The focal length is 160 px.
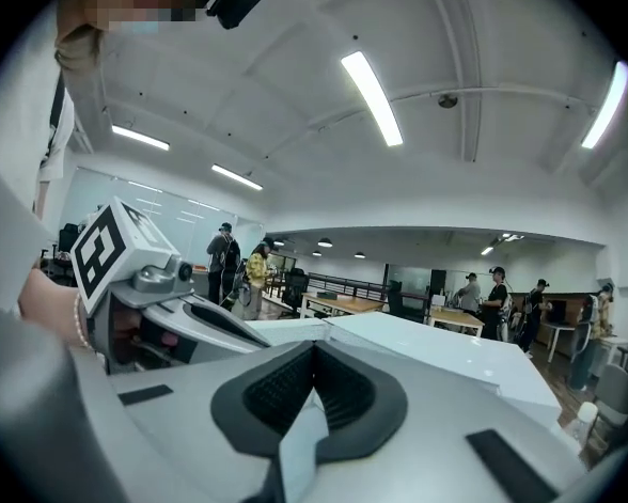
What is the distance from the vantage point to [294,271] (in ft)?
11.604

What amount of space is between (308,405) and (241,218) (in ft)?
16.442

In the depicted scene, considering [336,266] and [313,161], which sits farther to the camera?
[336,266]

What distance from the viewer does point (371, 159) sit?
3.145 metres

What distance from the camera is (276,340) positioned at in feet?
0.914

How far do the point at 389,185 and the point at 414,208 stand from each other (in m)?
0.742

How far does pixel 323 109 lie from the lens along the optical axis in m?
2.238

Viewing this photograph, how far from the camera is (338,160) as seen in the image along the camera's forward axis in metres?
3.423

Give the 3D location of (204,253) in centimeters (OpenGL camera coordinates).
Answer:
(-289.4, -3.5, -379.0)

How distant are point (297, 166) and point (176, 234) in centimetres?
347.5

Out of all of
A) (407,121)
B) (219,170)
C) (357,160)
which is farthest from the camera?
(357,160)

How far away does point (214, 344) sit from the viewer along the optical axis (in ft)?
0.309

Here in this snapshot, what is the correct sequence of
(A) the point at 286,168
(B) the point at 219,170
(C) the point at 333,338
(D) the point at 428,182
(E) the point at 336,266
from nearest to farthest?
1. (C) the point at 333,338
2. (D) the point at 428,182
3. (B) the point at 219,170
4. (A) the point at 286,168
5. (E) the point at 336,266

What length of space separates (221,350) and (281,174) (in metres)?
4.870

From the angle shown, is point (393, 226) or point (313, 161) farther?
point (313, 161)

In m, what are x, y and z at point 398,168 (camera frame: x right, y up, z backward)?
(1.705, 1.693, -2.858)

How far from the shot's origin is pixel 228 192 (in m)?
4.171

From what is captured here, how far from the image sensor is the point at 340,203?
3622 millimetres

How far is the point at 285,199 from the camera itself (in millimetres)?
4972

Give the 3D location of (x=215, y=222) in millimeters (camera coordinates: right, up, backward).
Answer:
(-2687, 806, -3976)

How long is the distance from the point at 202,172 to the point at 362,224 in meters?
4.265

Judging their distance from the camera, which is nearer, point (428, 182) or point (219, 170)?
point (428, 182)

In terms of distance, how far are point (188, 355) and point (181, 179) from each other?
4.886 meters
